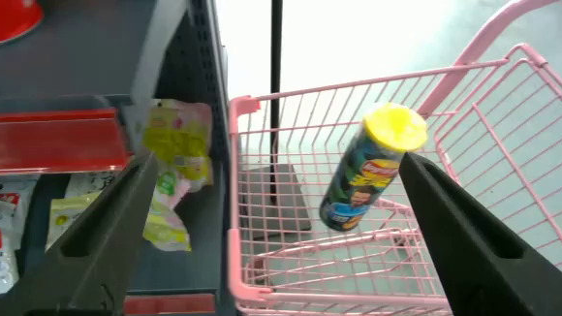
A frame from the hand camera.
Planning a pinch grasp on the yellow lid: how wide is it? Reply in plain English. In reality, the yellow lid is 5.9 cm wide.
